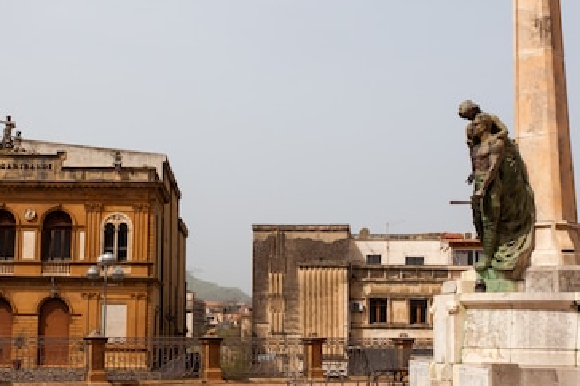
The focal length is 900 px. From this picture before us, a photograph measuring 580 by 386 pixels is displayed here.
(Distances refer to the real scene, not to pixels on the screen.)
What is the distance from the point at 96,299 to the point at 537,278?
98.9ft

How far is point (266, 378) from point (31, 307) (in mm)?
16394

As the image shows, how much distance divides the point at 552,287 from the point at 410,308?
33.1 meters

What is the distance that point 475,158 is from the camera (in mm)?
13728

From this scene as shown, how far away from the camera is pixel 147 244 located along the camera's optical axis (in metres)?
41.0

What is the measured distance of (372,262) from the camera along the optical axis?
51027 millimetres

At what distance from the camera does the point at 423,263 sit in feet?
168

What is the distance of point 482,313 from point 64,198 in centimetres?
3108

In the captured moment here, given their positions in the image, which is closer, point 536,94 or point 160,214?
point 536,94

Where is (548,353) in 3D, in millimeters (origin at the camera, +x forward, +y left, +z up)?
(12427, -3500, -2171)

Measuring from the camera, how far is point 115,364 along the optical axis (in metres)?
37.9

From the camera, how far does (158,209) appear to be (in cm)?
4323

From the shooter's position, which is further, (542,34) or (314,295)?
(314,295)

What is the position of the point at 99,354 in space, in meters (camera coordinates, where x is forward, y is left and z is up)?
(25.07, 5.36, -4.55)

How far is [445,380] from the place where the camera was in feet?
43.8

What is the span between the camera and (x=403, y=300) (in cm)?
4567

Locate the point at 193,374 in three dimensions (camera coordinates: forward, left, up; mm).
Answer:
(28422, 3059, -5738)

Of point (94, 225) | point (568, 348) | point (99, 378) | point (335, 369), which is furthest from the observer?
point (94, 225)

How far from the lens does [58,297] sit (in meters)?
40.6

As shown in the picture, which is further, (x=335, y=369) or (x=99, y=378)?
(x=335, y=369)

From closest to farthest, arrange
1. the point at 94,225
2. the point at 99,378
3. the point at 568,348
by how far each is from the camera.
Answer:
1. the point at 568,348
2. the point at 99,378
3. the point at 94,225

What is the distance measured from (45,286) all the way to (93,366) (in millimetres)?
16812

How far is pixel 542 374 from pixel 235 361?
19.1 metres
